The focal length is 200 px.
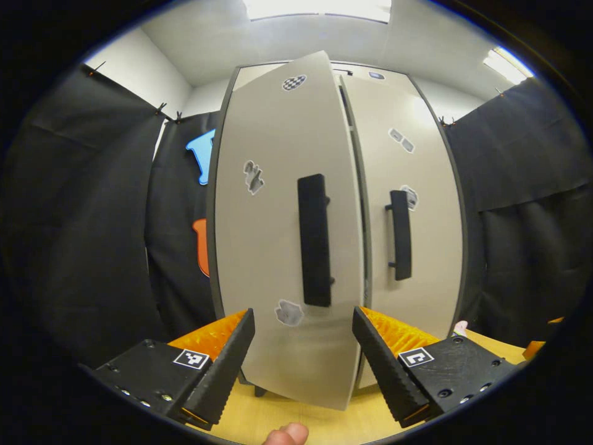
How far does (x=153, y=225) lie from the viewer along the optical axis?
0.683 m

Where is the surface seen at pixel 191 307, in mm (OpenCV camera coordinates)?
(-454, 409, 687)

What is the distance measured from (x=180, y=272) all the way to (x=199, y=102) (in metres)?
1.539

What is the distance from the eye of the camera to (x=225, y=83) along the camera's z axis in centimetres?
121.5

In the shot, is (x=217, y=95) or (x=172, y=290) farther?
(x=217, y=95)

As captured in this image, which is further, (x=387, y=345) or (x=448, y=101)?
(x=448, y=101)

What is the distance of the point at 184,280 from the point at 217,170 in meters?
0.607

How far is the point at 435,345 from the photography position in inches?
2.48

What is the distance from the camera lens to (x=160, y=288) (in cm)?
67.9

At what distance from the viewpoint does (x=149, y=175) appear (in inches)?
27.31

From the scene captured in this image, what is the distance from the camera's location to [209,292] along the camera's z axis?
709 millimetres

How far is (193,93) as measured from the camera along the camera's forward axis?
50.44 inches

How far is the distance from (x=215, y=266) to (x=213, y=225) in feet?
0.270

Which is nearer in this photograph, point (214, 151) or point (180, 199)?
point (214, 151)

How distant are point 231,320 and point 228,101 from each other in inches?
19.15

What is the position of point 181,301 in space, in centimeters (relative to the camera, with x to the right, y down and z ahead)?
(-50.0, 38.1, 68.5)

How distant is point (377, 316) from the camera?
12.3cm

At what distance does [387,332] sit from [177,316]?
36.68 inches

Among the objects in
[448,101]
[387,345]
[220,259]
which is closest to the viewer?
[387,345]

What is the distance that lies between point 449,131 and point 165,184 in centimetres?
151.7

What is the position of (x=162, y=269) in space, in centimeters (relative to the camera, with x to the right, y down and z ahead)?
(-56.9, 21.9, 66.9)

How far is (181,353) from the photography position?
65mm

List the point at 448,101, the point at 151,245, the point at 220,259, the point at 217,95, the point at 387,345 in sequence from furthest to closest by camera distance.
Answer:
the point at 217,95
the point at 448,101
the point at 151,245
the point at 220,259
the point at 387,345
